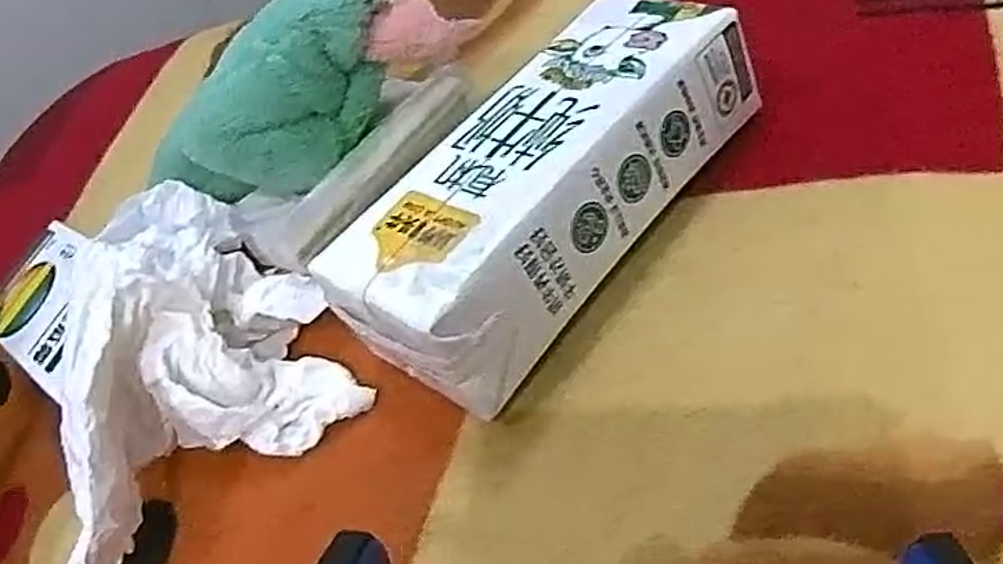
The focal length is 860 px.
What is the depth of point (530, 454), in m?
0.19
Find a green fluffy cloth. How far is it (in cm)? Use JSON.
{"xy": [287, 94], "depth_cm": 22.1}
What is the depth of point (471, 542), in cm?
17.9
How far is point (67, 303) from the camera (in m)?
0.23
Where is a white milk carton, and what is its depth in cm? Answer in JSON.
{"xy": [555, 205], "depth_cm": 18.0}
